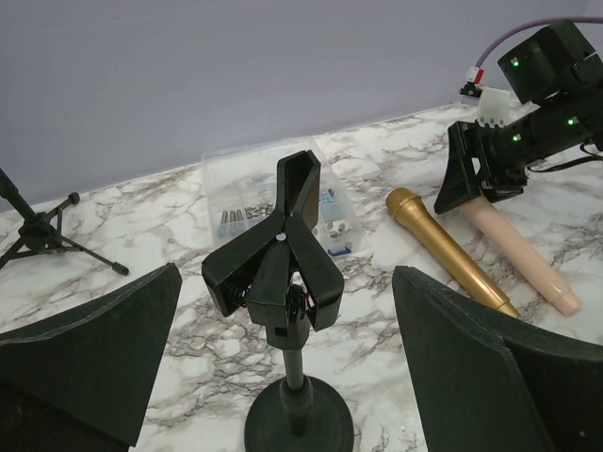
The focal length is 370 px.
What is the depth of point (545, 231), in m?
0.55
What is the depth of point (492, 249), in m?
0.53
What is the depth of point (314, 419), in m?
0.36
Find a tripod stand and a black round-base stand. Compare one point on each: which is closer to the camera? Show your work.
Tripod stand: at (40, 237), depth ≈ 46.7 cm
Black round-base stand: at (273, 428), depth ≈ 36.0 cm
Depths: 36.0 < 46.7
Closer: black round-base stand
